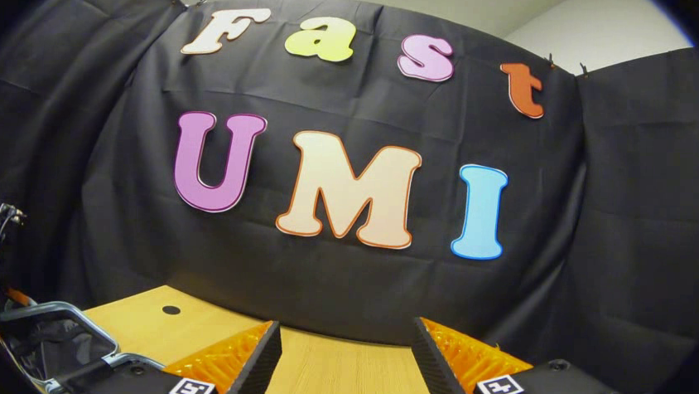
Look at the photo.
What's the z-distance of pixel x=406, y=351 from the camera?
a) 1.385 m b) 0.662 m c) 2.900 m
b)
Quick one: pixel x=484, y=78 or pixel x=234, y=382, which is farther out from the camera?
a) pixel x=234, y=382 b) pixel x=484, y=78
b)
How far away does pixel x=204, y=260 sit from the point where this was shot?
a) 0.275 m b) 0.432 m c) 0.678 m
c)
